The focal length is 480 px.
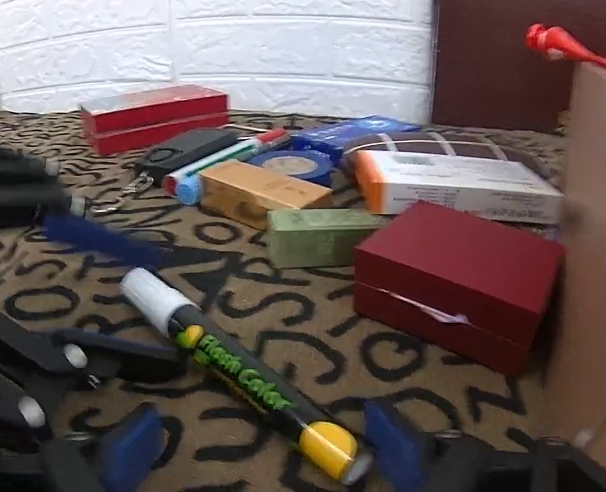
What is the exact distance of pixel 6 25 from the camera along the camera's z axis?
1.704 feet

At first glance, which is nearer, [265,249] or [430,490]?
[430,490]

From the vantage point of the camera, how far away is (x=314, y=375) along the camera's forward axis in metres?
0.160

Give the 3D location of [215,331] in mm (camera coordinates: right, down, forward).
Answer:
(-29, 28, 154)

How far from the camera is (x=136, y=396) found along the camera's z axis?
0.143 metres

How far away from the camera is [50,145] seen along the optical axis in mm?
404

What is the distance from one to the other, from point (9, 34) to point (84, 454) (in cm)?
66.8

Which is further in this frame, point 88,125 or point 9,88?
point 9,88

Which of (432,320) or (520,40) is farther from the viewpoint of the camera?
(520,40)

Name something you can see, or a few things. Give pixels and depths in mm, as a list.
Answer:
- black key fob (186, 151): 311 mm
- orange-and-white box (455, 187): 231 mm
- green box (320, 237): 217 mm
- dark red box (455, 283): 164 mm
- red tin (153, 116): 385 mm
- brown headboard (500, 26): 422 mm

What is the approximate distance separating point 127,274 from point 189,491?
9.9 centimetres

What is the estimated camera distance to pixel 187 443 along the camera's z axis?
128mm

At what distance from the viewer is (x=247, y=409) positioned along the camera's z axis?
141 mm

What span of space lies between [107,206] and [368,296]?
17.5cm

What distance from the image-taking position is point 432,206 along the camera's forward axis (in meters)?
0.221

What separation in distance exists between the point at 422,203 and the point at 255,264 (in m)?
0.085

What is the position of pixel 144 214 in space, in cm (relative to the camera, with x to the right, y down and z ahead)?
(-9.1, -2.0, 26.6)

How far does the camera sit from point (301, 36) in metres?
0.483
